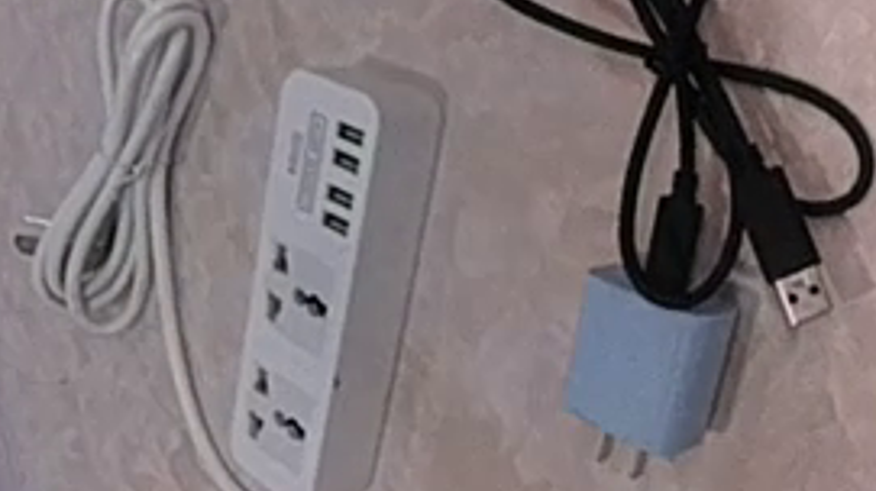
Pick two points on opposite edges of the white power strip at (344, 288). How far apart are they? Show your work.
Real size ≈ 5.7 cm
Opposite edges: (256, 275), (409, 298)
Size in pixels = √((409 − 256)² + (298 − 275)²) = 155 px
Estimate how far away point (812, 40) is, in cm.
28.0
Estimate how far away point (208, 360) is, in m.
0.50
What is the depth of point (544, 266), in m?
0.36
